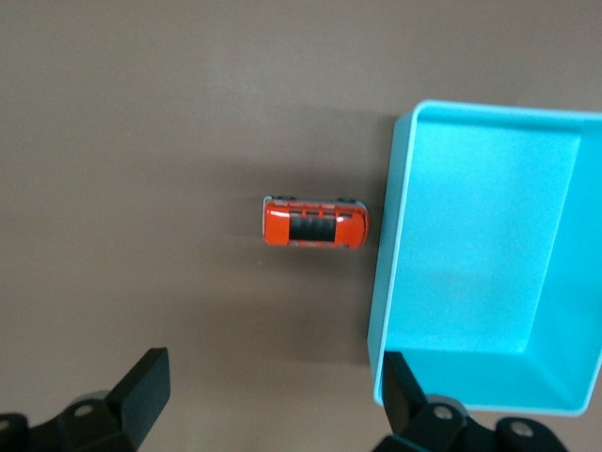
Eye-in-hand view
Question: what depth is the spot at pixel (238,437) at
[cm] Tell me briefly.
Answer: The spot at pixel (238,437) sits 52.5 cm from the camera.

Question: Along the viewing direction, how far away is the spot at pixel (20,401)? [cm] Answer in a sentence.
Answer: Measured from the camera, the spot at pixel (20,401) is 50.3 cm away.

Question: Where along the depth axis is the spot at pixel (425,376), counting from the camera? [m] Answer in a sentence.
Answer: The spot at pixel (425,376) lies at roughly 0.446 m from the camera.

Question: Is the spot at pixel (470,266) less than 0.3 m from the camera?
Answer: no

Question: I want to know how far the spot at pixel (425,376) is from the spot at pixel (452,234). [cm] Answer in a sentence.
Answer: As the crow flies, the spot at pixel (425,376) to the spot at pixel (452,234) is 17.9 cm.

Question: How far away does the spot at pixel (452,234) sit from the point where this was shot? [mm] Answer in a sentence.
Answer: From where the picture was taken, the spot at pixel (452,234) is about 451 mm away.

